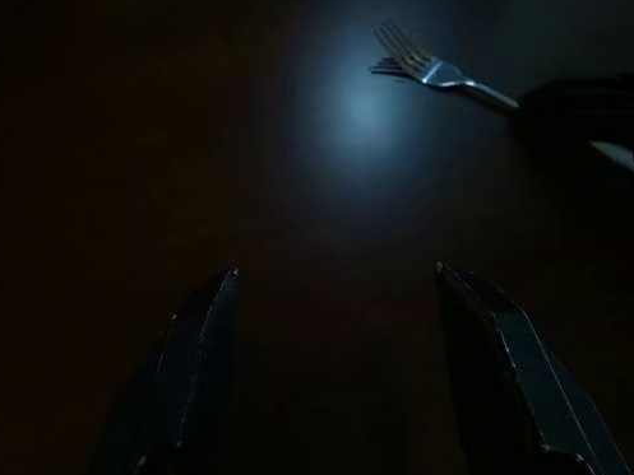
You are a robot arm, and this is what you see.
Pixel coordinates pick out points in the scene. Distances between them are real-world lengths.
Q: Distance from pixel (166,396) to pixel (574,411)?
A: 5.4 centimeters
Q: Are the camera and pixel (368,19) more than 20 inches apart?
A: No
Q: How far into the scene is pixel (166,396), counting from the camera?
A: 7.0 centimeters
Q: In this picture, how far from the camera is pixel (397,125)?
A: 26.1 centimeters
